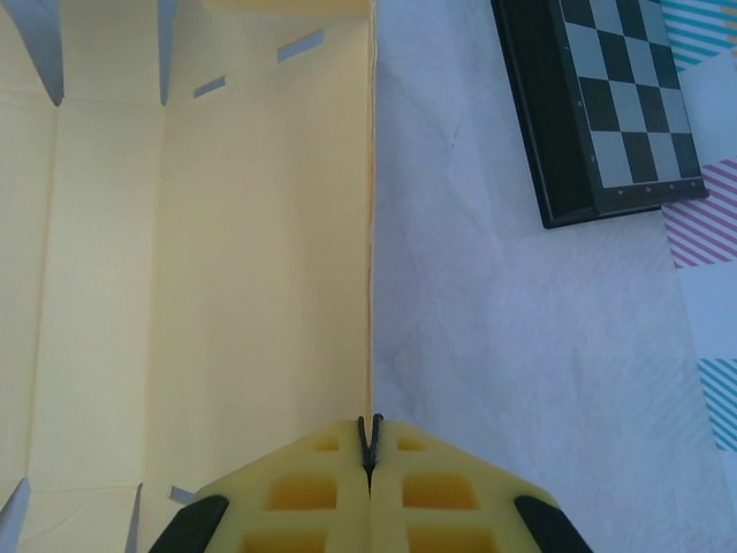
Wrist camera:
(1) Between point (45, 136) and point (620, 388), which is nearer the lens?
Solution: point (45, 136)
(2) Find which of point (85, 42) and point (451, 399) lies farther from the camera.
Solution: point (451, 399)
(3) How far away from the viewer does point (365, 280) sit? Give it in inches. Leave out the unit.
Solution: 4.7
